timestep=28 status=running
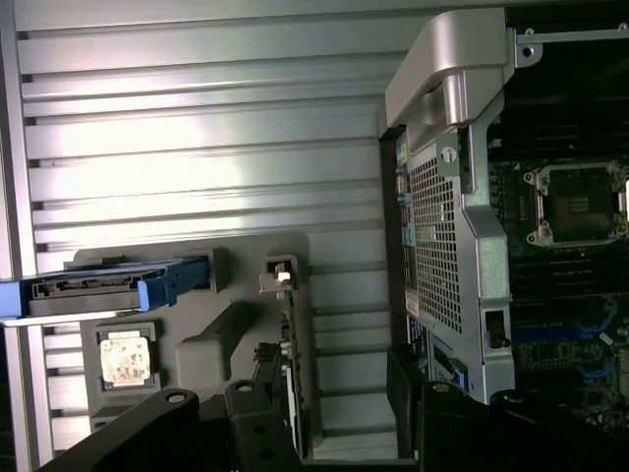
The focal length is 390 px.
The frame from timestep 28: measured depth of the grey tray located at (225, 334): 25.1 cm
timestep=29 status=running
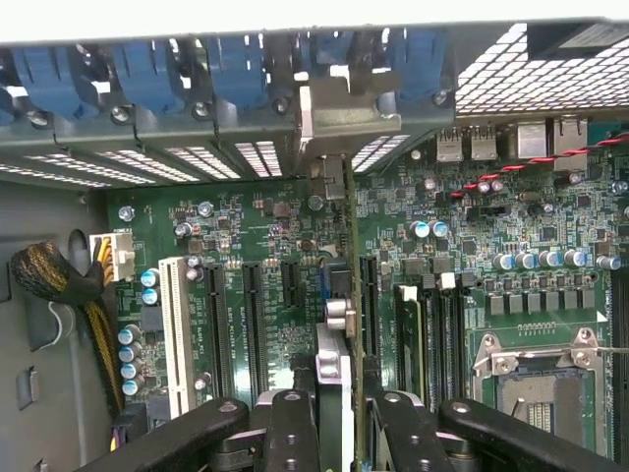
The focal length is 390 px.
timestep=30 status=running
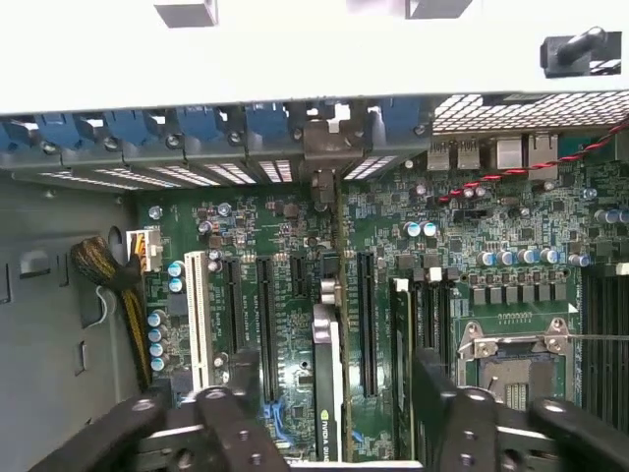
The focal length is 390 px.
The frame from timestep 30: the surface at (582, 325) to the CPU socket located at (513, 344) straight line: 4.8 cm
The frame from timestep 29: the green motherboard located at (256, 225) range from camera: 20.9 cm
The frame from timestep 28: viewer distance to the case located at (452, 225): 23.2 cm
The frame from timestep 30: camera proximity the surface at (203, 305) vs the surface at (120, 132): the surface at (120, 132)
